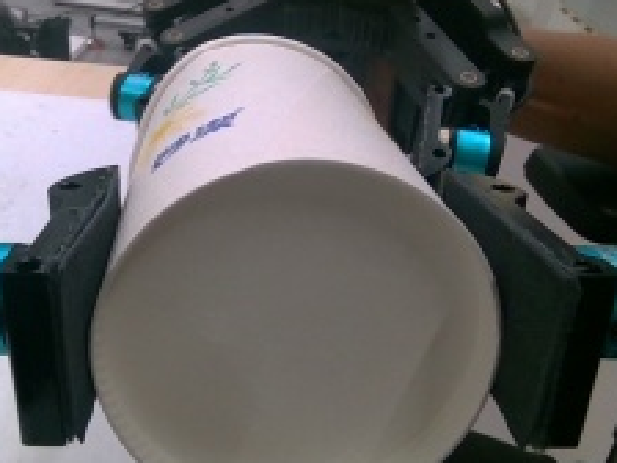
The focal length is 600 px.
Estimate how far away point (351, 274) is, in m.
0.07
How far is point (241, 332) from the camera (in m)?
0.07
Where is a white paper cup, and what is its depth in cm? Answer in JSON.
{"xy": [296, 321], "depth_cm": 7.4}
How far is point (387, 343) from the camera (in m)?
0.08
